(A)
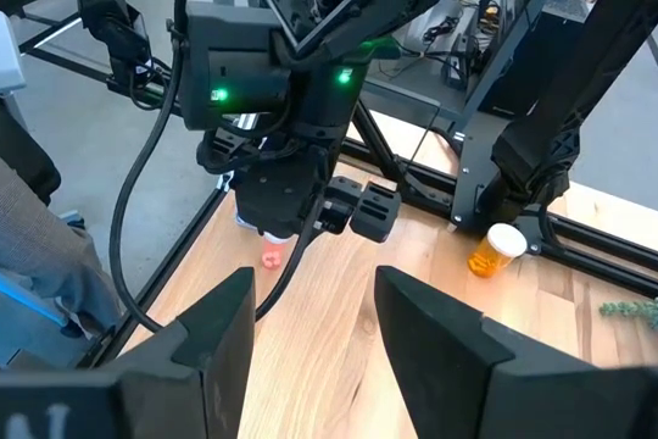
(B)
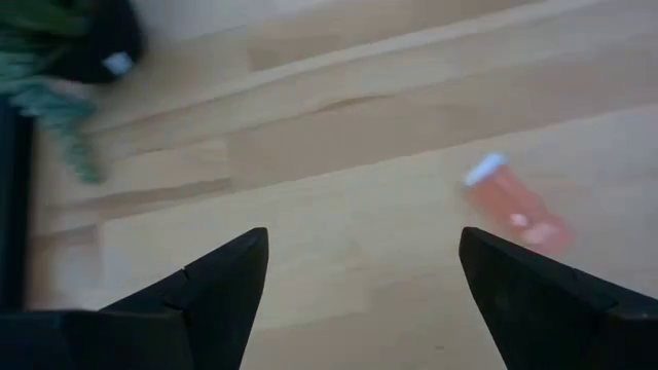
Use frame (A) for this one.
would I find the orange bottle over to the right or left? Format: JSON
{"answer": "right"}
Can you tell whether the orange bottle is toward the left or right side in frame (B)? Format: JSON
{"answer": "right"}
